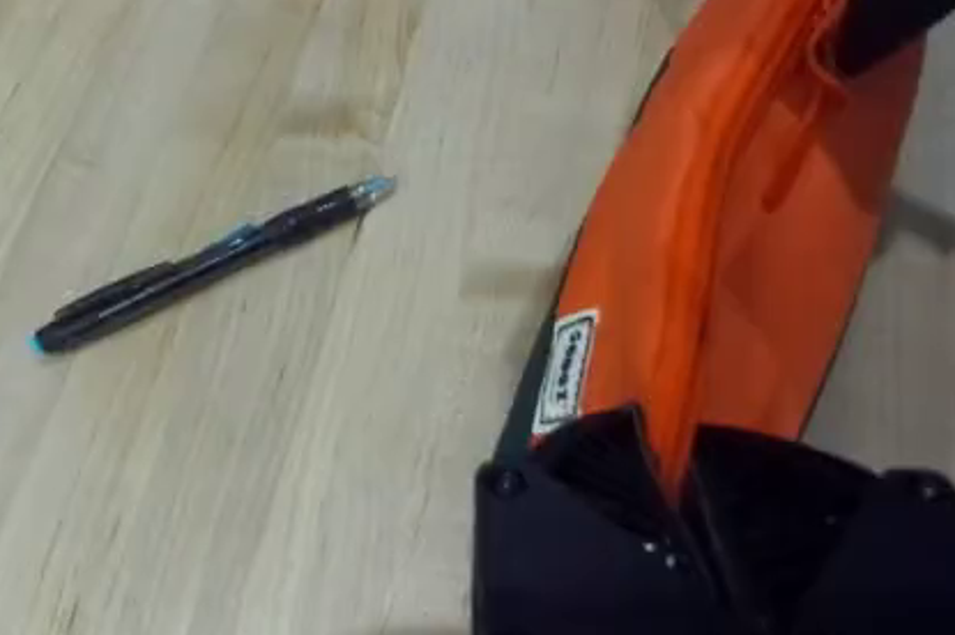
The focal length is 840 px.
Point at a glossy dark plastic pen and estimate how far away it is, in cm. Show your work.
Position in the image: (157, 286)
Edge pixels: (32, 343), (392, 180)
Size in the image = √((392 − 32)² + (343 − 180)²) = 395 px
Actual size ≈ 14.7 cm
Distance from the camera = focal length × actual size / size in the image = 840 × 14.7 / 395 = 31.3 cm
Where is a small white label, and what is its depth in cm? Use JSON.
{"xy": [571, 341], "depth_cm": 22.9}
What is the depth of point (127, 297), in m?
0.31
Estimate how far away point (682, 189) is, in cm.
21.1
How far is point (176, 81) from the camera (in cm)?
36.2
